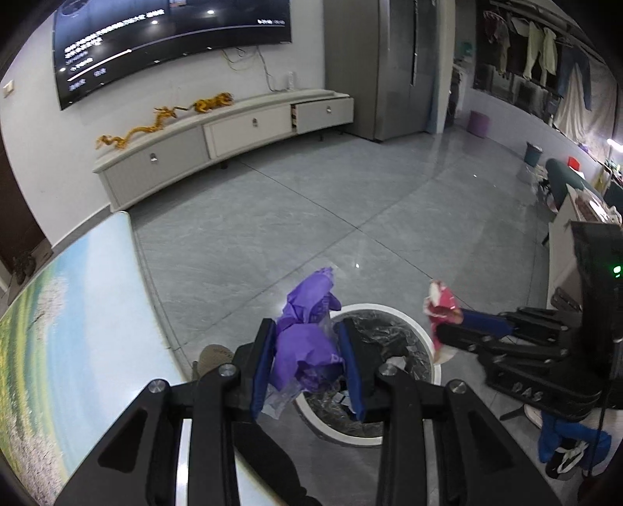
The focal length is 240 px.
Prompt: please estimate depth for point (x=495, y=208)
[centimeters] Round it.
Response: 112 centimeters

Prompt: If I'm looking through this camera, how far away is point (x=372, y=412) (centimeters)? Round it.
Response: 6 centimeters

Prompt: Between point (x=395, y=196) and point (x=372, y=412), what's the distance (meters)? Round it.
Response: 1.23 meters

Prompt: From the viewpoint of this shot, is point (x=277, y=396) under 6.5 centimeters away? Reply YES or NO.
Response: NO

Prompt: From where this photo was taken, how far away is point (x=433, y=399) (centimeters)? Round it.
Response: 6 centimeters

